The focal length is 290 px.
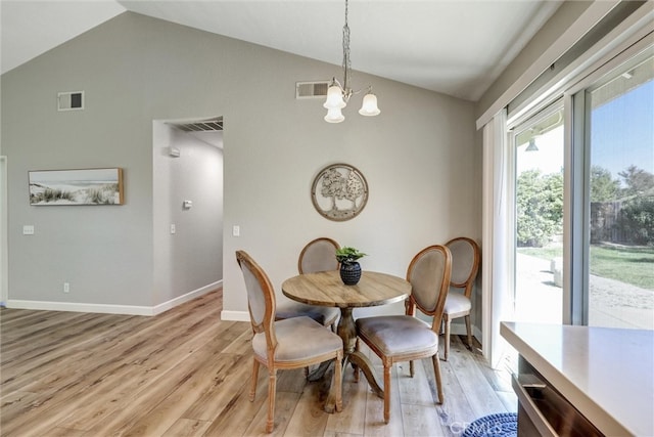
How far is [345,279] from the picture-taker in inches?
85.0

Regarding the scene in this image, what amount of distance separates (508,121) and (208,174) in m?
4.39

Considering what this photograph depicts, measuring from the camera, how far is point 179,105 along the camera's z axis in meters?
3.64

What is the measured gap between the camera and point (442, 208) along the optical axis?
3211mm

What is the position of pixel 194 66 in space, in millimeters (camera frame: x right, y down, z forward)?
(-1660, -1909, 3592)

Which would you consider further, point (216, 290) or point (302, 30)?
point (216, 290)

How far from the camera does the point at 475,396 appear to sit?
206 cm

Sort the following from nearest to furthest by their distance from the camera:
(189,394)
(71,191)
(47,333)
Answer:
1. (189,394)
2. (47,333)
3. (71,191)

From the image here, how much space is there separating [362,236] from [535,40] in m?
2.21

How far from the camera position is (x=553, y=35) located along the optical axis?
1.74 meters

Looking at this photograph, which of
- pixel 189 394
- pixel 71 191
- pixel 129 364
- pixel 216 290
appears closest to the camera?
pixel 189 394

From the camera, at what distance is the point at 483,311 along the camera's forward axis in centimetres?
264

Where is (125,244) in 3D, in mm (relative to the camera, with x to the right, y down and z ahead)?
(-2643, 334, 3750)

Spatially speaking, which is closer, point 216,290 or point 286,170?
point 286,170

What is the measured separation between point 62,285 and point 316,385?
3.90 m

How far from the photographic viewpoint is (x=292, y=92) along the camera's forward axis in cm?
340

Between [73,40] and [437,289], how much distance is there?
5.37m

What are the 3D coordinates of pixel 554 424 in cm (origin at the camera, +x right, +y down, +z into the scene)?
(60, 54, 75)

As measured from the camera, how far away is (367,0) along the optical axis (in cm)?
211

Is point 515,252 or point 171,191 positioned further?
point 171,191

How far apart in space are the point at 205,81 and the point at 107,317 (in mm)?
3222

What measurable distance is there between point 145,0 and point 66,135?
2.06 m

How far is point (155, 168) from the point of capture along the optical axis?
373 cm
